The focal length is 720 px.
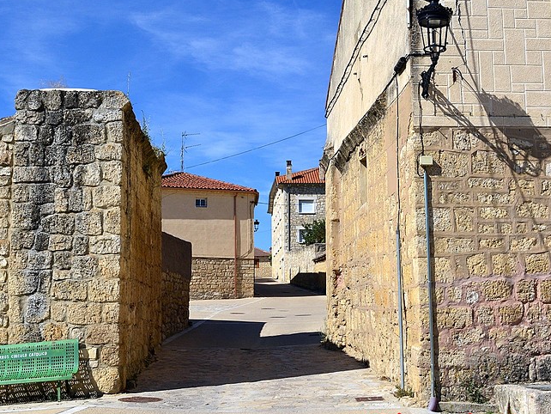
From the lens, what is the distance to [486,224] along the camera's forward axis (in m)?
8.48

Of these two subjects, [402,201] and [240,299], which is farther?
[240,299]

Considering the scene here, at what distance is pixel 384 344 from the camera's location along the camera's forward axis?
10070mm

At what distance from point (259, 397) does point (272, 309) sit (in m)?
17.4

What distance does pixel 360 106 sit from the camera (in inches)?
468

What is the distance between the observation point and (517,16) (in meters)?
8.74

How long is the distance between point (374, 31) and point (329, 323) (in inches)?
254

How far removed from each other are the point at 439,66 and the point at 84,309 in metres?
5.18

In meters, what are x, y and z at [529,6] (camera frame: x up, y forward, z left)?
(2.44, 8.77, -3.10)

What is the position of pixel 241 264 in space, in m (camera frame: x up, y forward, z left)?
(-2.73, 33.94, 1.60)

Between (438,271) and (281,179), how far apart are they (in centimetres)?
4047

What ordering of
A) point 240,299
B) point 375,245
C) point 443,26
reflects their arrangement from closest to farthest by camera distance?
1. point 443,26
2. point 375,245
3. point 240,299

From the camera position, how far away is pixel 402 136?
884 centimetres

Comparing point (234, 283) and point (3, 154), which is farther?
point (234, 283)

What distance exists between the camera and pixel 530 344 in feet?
27.5

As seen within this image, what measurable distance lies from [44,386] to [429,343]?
4621mm

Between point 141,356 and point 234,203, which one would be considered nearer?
point 141,356

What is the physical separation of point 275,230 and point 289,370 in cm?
4542

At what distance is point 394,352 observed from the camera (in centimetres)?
943

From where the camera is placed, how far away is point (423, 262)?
328 inches

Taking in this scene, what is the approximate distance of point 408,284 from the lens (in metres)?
8.68

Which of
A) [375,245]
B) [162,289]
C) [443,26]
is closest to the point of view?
[443,26]

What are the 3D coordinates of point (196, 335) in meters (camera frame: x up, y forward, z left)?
(-3.06, 17.19, 1.89)
